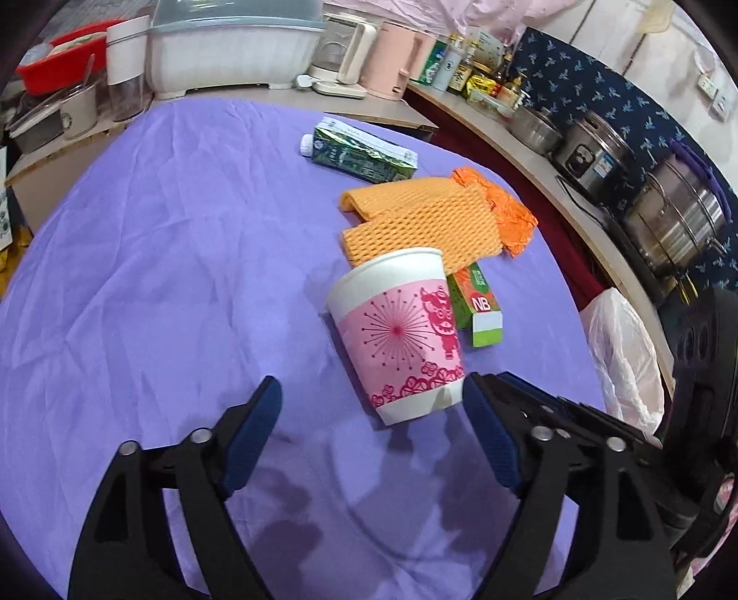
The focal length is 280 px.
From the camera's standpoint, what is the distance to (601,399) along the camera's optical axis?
0.260 m

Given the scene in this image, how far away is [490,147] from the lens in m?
0.592

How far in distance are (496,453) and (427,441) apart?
0.100 m

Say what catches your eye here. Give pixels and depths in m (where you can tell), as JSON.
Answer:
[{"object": "dark green carton", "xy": [360, 153], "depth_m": 0.273}, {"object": "crumpled orange wrapper", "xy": [508, 213], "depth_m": 0.325}, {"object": "orange foam net", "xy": [425, 222]}, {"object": "pink lion-dance sleeve", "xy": [401, 333], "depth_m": 0.140}, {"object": "white plastic bag", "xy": [623, 360]}]

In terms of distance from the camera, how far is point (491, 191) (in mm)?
331

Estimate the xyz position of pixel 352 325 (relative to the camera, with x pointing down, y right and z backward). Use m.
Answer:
(0.014, -0.010, -0.154)

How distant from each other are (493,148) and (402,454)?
691 mm

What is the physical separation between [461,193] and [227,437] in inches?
9.41

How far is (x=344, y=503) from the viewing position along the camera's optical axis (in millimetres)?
129

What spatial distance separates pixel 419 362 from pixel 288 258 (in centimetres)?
12.9

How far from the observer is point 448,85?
77.9cm

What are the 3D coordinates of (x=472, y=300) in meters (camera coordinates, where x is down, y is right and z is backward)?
(0.000, 0.080, -0.213)

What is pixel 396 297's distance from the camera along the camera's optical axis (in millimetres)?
143

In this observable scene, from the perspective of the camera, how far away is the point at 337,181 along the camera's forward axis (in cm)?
28.6

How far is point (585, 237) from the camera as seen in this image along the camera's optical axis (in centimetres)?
45.6

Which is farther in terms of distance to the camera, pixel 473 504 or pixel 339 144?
pixel 339 144

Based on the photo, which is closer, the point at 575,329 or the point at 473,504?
the point at 473,504

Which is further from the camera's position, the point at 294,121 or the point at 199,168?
the point at 294,121
